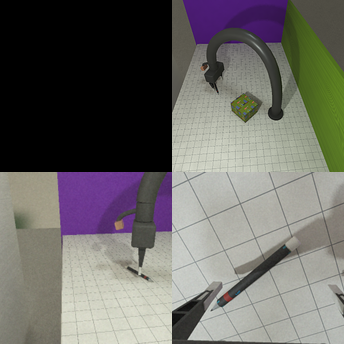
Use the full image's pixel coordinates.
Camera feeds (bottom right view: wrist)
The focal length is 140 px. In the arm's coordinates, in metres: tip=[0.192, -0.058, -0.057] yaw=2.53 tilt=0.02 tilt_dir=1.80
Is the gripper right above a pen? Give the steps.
Pen: pixel (257, 272)
Spot straight below the gripper: (274, 278)
Error right in the picture ~ -0.017 m
Error up in the picture ~ 0.010 m
Picture right, in the arm's axes = (cos(yaw), sin(yaw)) = (cos(2.53), sin(2.53)) = (-0.819, 0.574)
Picture up, in the arm's axes = (-sin(yaw), cos(yaw)) = (-0.574, -0.819)
Move = error right * picture right + error up * picture up = -0.017 * (-0.819, 0.574) + 0.010 * (-0.574, -0.819) = (0.008, -0.018) m
Goal = tip + move = (0.192, -0.058) + (0.008, -0.018) = (0.200, -0.076) m
Distance to move = sqrt(0.008**2 + (-0.018)**2) = 0.01970 m
Lined up (within 0.02 m)? 0.01970 < 0.02, so yes
